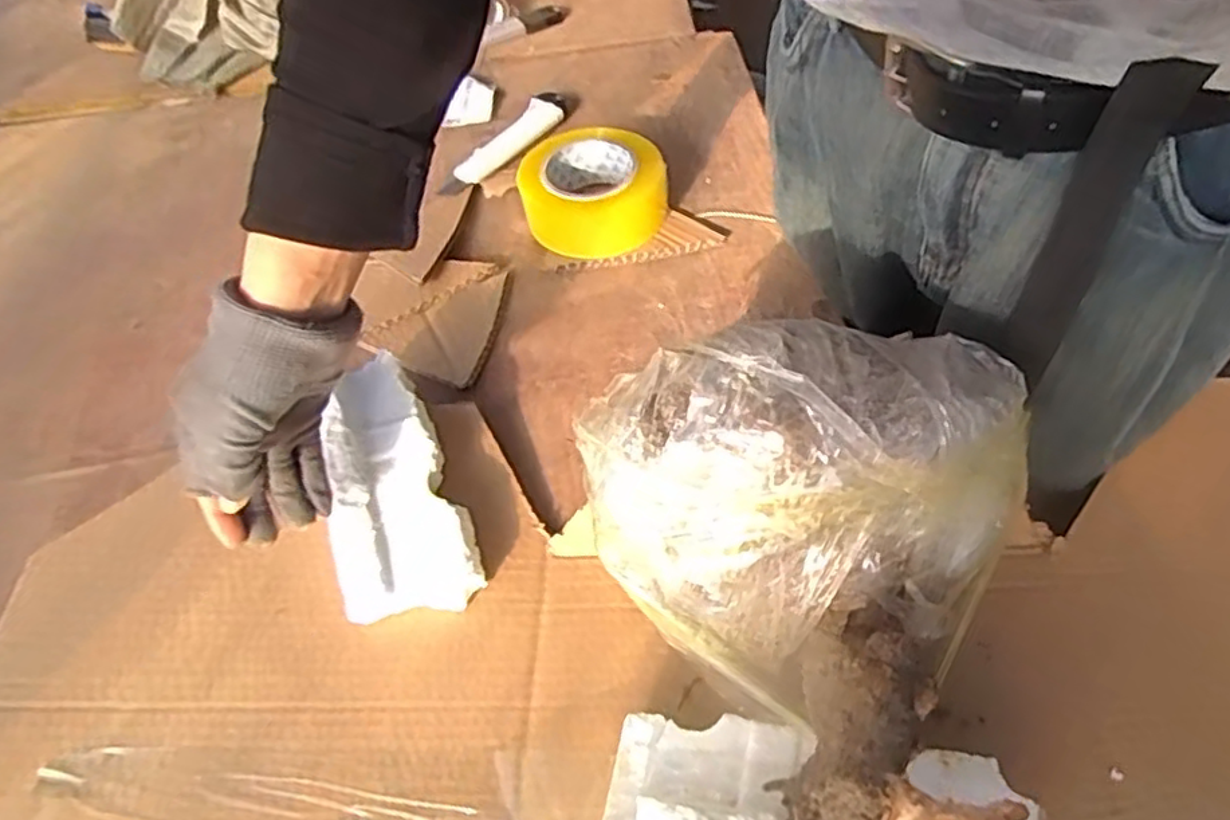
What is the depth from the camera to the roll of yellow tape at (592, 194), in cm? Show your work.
Edges: (516, 185), (668, 185)
Real size across the line of sight ≈ 13.3 cm
Size in the image = 668 − 516 = 152 px
Focal length ≈ 770 px
Distance = focal length × real size ÷ size in the image = 770 × 13.3 ÷ 152 = 67.4 cm
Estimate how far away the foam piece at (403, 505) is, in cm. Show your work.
Edges: (377, 352), (436, 611)
Real size across the line of sight ≈ 17.2 cm
Size in the image = √((436 − 377)² + (611 − 352)²) = 266 px
Distance = focal length × real size ÷ size in the image = 770 × 17.2 ÷ 266 = 49.8 cm
